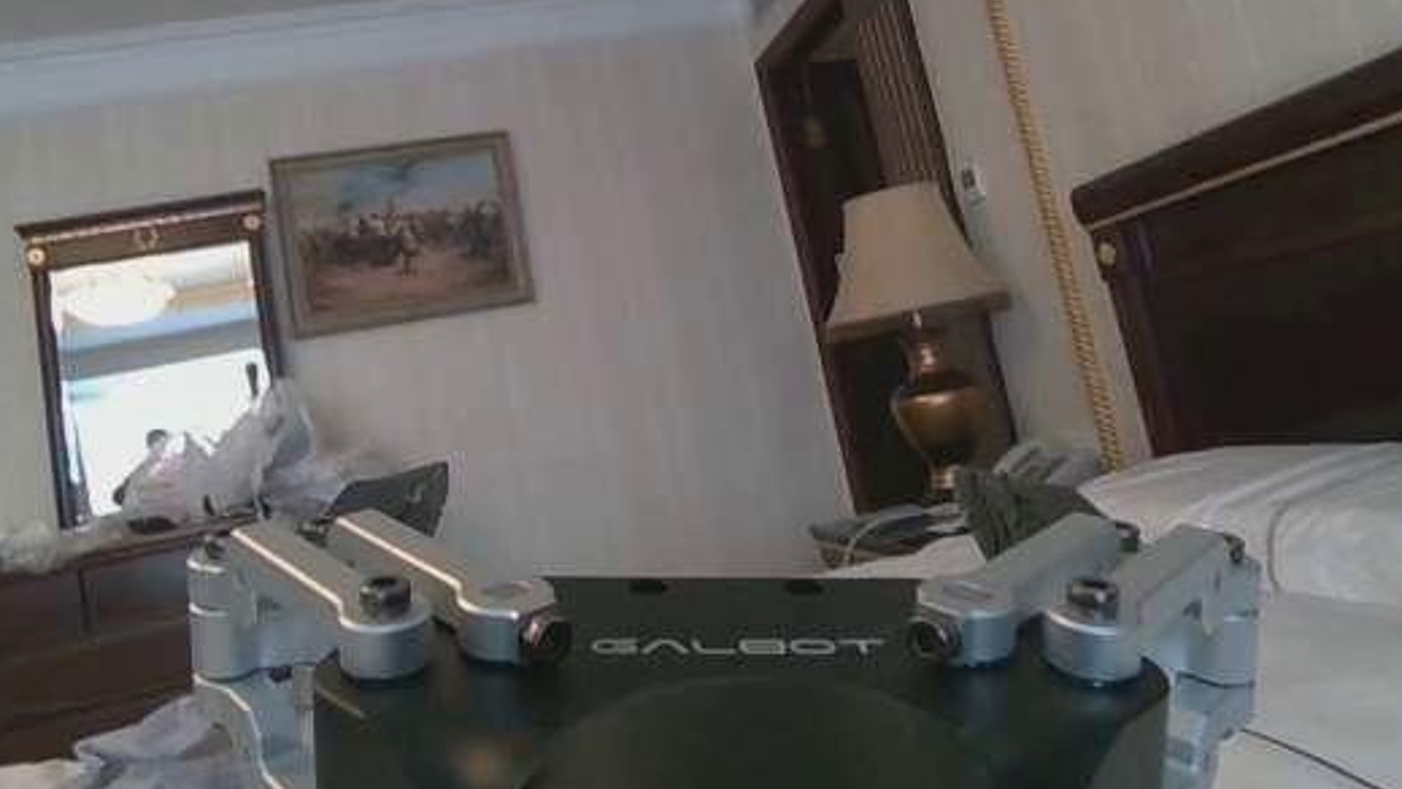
Test: the gilt-framed painting at pixel x=398, y=228 width greater than 2 metres?
A) No
B) Yes
Answer:
A
For this image, determine the depth of the gilt-framed painting at pixel x=398, y=228.
A) 35.77 metres
B) 3.58 metres
C) 16.61 metres
D) 7.71 metres
Answer:
B
How far would I have to move to get from the bed at pixel x=1389, y=671 to the gilt-framed painting at pixel x=398, y=228 in a straight line?
A) 3.21 metres
B) 1.77 metres
Answer:
A
